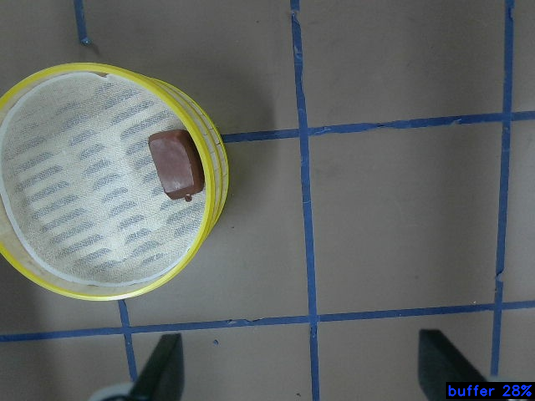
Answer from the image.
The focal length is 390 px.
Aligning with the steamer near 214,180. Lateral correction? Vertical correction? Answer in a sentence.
That's 64 mm to the left and 54 mm up.
